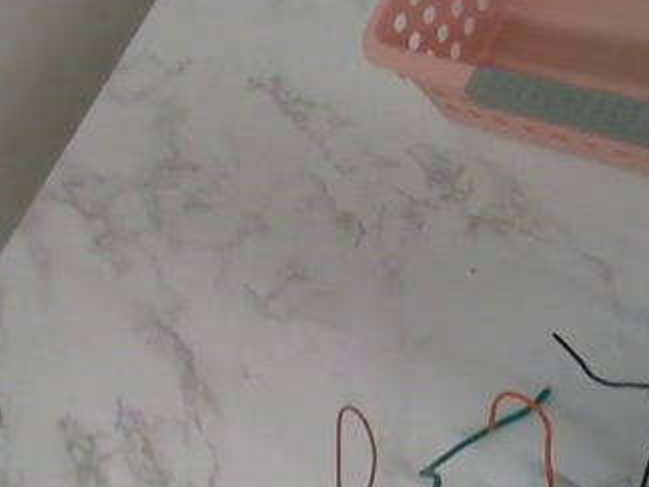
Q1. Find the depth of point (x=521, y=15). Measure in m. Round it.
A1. ~0.44m

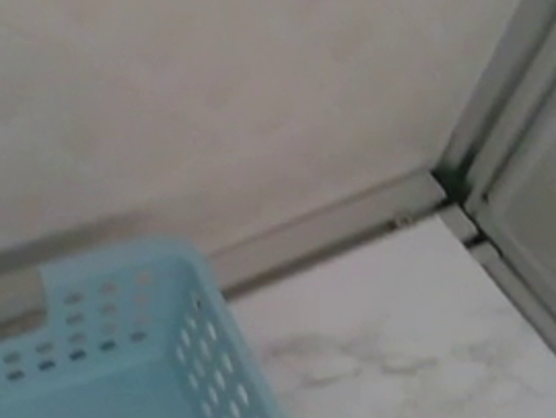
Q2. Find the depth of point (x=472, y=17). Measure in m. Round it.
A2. ~0.42m

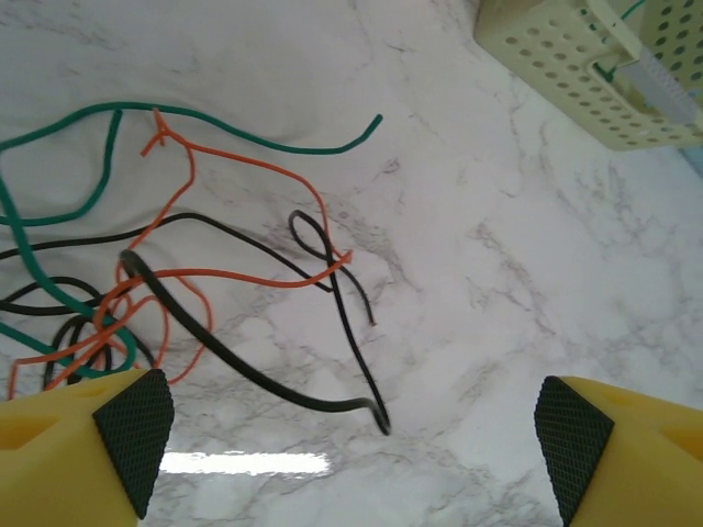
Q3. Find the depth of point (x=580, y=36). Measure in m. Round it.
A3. ~0.25m

